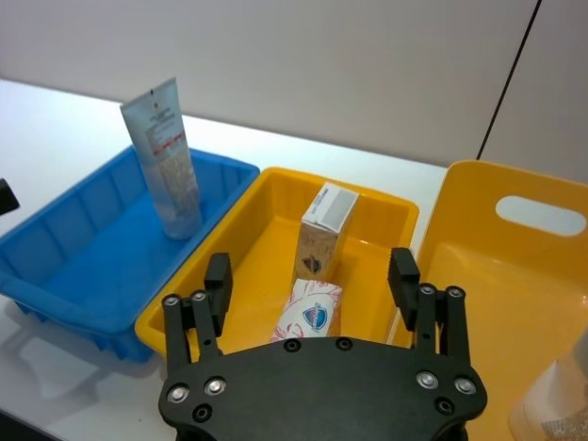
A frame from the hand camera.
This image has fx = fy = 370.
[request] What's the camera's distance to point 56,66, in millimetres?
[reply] 706 mm
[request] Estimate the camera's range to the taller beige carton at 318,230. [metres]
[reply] 0.32 m
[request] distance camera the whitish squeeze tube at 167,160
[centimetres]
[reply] 35 cm
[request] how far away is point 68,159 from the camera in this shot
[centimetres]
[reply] 57 cm
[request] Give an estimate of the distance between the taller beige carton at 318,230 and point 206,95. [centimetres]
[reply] 42 cm
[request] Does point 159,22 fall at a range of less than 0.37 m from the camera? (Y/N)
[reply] N
